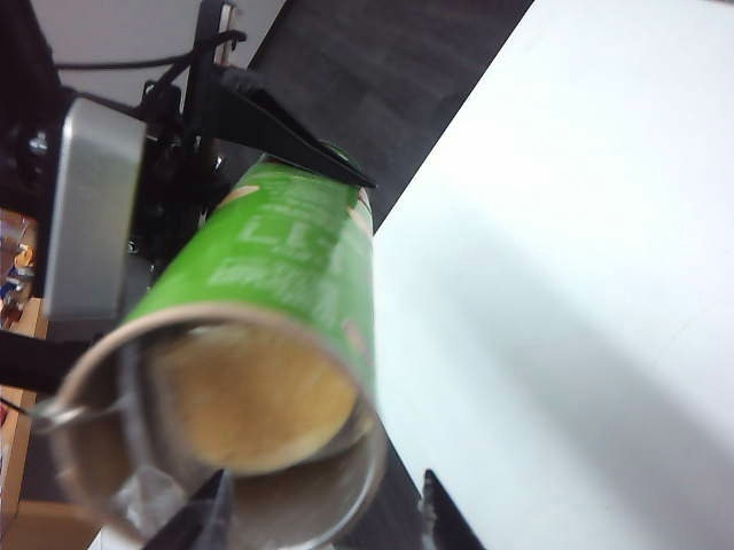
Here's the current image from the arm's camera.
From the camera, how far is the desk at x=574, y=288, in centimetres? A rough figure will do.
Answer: About 40 centimetres.
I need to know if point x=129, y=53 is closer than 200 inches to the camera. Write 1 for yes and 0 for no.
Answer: 1
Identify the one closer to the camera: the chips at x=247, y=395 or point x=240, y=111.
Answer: The chips at x=247, y=395 is nearer.
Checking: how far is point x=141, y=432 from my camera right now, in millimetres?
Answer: Approximately 125 millimetres.
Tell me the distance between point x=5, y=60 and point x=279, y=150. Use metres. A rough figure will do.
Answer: About 0.11 metres apart.
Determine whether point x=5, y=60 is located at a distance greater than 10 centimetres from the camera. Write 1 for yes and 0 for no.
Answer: 1
